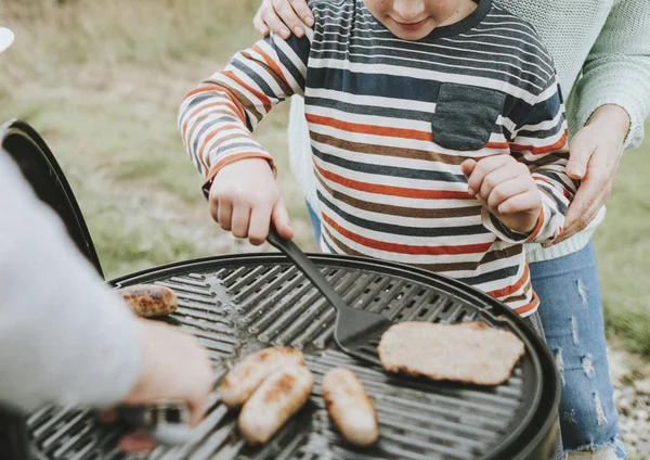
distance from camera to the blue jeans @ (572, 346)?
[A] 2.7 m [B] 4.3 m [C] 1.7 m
[C]
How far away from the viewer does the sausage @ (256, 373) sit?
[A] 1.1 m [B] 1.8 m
[A]
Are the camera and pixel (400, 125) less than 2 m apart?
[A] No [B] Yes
[B]
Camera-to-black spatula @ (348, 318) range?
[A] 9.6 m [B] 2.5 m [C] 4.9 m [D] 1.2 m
[D]
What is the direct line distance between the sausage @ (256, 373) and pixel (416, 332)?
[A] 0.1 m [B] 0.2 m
[B]
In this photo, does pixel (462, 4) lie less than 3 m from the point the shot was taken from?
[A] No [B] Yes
[B]
